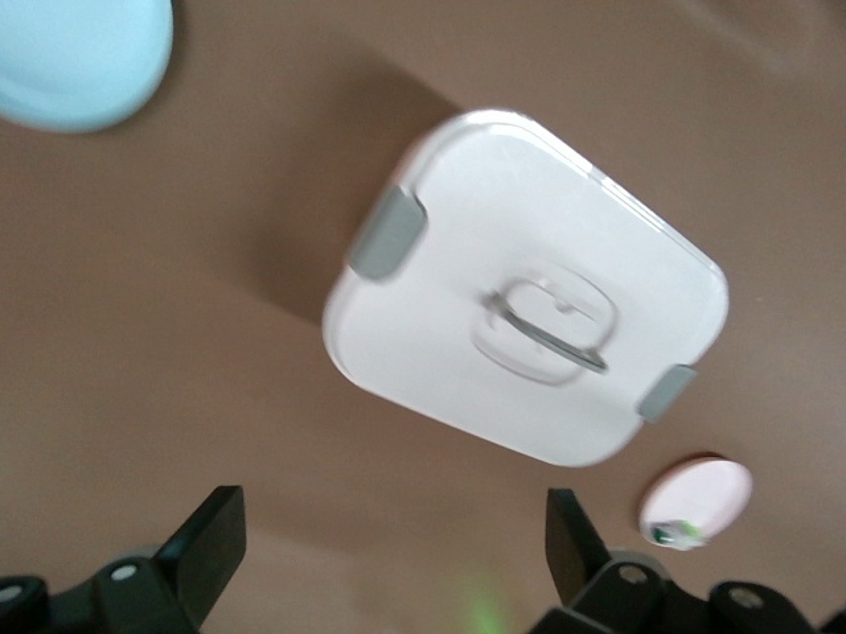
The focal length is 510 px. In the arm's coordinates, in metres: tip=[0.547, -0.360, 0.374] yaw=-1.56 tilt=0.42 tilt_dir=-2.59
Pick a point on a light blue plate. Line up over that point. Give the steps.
Light blue plate: pixel (83, 62)
Where the gripper would land: (326, 224)
Gap right in the image ≈ -0.172 m
Gap up in the image ≈ 0.145 m
Image right, in the arm's axes = (cos(yaw), sin(yaw)) = (cos(-1.56), sin(-1.56)) = (0.011, -1.000)
Image up, in the arm's axes = (-sin(yaw), cos(yaw)) = (1.000, 0.011)
Move = gap right × image right + gap up × image up = -0.172 × (0.011, -1.000) + 0.145 × (1.000, 0.011) = (0.143, 0.174) m
Goal = tip + move = (0.547, -0.360) + (0.143, 0.174) = (0.690, -0.186) m
Length of the move = √(0.143² + 0.174²) = 0.225 m
Lined up before moving (within 0.02 m)? 0.225 ≥ 0.02, so no
